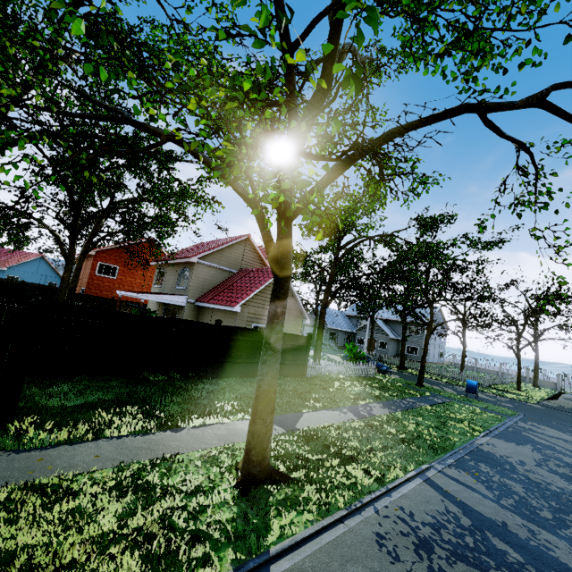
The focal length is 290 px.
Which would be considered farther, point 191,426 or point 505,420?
point 505,420

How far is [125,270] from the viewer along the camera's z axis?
106 ft

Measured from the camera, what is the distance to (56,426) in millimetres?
6121

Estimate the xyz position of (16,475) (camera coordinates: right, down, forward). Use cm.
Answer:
(-425, 298, 451)

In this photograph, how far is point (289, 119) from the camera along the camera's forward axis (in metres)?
6.17

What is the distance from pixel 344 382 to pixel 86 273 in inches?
1192

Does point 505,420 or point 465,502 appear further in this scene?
point 505,420

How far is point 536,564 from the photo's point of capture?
467cm

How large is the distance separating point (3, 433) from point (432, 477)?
9461 millimetres

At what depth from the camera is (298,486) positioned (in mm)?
5660

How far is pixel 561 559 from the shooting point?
4.88 meters

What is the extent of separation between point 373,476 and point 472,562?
2.24 m

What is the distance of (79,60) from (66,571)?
835 inches

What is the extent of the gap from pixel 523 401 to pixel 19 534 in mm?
31106

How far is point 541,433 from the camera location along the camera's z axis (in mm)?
13789

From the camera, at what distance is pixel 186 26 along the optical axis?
15.0 meters

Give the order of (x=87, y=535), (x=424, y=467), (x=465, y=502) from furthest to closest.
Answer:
(x=424, y=467) > (x=465, y=502) > (x=87, y=535)

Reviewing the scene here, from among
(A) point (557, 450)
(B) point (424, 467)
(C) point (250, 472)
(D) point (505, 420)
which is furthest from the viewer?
(D) point (505, 420)

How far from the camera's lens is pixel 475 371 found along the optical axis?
156ft

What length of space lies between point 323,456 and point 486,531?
327 centimetres

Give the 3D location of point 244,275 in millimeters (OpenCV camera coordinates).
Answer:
(-3176, -786, 21859)

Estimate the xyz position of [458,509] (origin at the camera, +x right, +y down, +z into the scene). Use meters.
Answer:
(3.54, 4.61, 5.89)

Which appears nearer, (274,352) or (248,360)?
(274,352)
